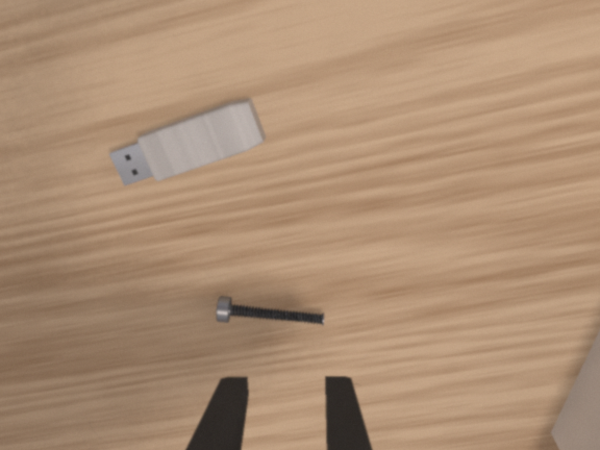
need distance the USB stick located at (x=191, y=143) to the bolt located at (x=264, y=314)
A: 14.1 cm B: 6.8 cm C: 4.7 cm D: 9.8 cm
Answer:
B
Need depth of the USB stick located at (x=191, y=143) from the camera.
A: 18.0 cm B: 11.7 cm
Answer:
A
What depth would a depth sensor at the camera report for pixel (x=285, y=220)?
A: 4.8 cm B: 19.8 cm C: 9.8 cm
Answer:
B
Looking at this photo, what's the depth of pixel (x=492, y=209)?
A: 36.7 cm B: 19.3 cm C: 10.1 cm D: 69.7 cm
Answer:
B
